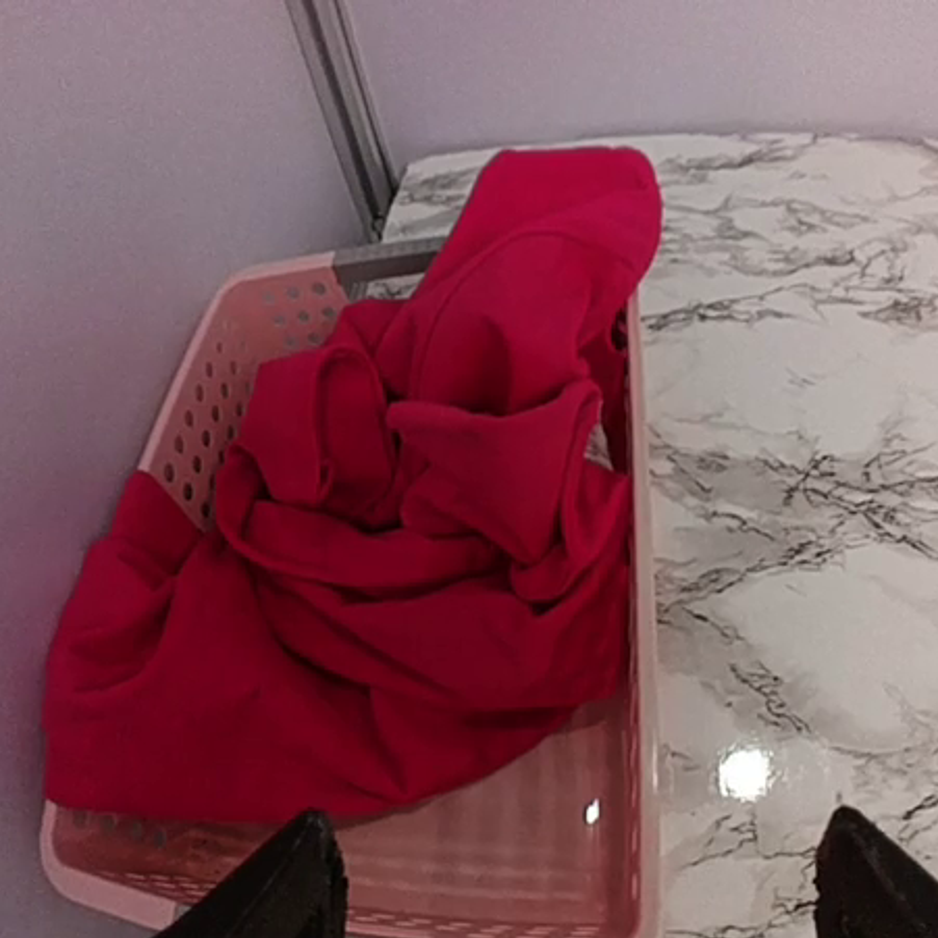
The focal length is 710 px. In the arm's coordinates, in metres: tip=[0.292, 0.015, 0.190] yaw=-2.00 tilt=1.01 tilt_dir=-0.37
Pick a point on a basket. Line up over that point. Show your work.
Basket: at (514, 882)
Spot straight below the gripper: (619, 881)
Offset right in the image ≈ -0.040 m
Offset up in the image ≈ -0.001 m
Image right, in the arm's axes = (cos(yaw), sin(yaw)) = (cos(-2.00), sin(-2.00)) = (-0.416, -0.909)
Image up, in the arm's axes = (-sin(yaw), cos(yaw)) = (0.909, -0.416)
Move = offset right × image right + offset up × image up = -0.040 × (-0.416, -0.909) + (-0.001) × (0.909, -0.416) = (0.016, 0.037) m
Target = tip + move = (0.292, 0.015) + (0.016, 0.037) = (0.308, 0.052) m
Distance to move = √(0.016² + 0.037²) = 0.040 m
Lined up before moving (within 0.02 m)? 0.040 ≥ 0.02, so no
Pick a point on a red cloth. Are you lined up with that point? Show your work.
Red cloth: at (400, 608)
Spot straight below the gripper: (619, 881)
Offset right in the image ≈ -0.075 m
Offset up in the image ≈ 0.091 m
Image right, in the arm's axes = (cos(yaw), sin(yaw)) = (cos(-2.00), sin(-2.00)) = (-0.416, -0.909)
Image up, in the arm's axes = (-sin(yaw), cos(yaw)) = (0.909, -0.416)
Move = offset right × image right + offset up × image up = -0.075 × (-0.416, -0.909) + 0.091 × (0.909, -0.416) = (0.114, 0.030) m
Target = tip + move = (0.292, 0.015) + (0.114, 0.030) = (0.406, 0.045) m
Distance to move = √(0.114² + 0.030²) = 0.118 m
Lined up (within 0.02 m)? 0.118 ≥ 0.02, so no
